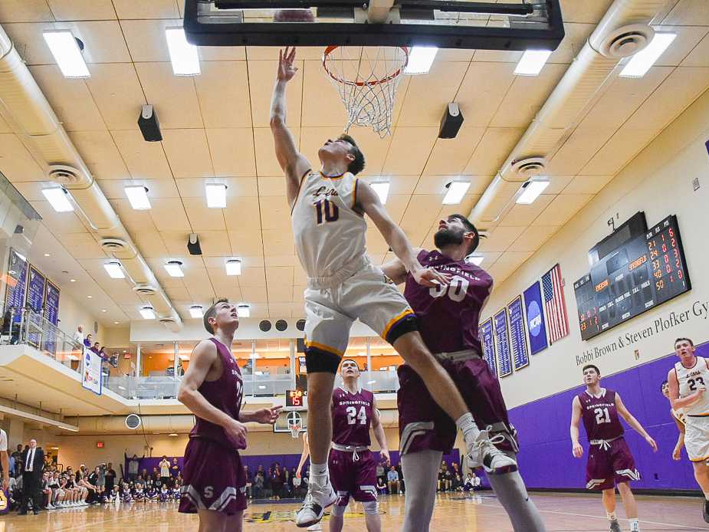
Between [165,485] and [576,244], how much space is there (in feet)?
58.9

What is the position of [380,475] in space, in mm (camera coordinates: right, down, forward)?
(948, 7644, 22624)

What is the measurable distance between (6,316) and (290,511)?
7.42m

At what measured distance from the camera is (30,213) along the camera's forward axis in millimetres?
12307

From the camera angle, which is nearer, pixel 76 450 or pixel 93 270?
pixel 93 270

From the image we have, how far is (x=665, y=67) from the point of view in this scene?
9.23 m

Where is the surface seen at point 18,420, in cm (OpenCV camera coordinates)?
(-1100, 506, 2017)

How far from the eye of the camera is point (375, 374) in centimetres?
2311

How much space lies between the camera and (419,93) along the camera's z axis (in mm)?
9451

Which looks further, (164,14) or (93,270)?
(93,270)

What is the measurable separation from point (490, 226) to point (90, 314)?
49.2 ft

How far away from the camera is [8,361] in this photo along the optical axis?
44.1 feet

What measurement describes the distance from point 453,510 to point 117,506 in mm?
12017

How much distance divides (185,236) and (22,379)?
18.1 feet

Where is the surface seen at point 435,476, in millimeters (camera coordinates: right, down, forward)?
(341, 885, 2612)

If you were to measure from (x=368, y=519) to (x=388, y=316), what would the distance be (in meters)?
3.30

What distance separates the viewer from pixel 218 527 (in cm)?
315

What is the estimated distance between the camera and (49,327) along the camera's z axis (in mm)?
15192

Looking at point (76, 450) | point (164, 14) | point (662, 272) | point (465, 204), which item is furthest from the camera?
point (76, 450)

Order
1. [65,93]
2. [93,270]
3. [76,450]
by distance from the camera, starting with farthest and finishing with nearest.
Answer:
[76,450], [93,270], [65,93]

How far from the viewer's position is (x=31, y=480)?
1545 centimetres

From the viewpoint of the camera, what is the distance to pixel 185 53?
828cm

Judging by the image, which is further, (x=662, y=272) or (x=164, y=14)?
(x=662, y=272)
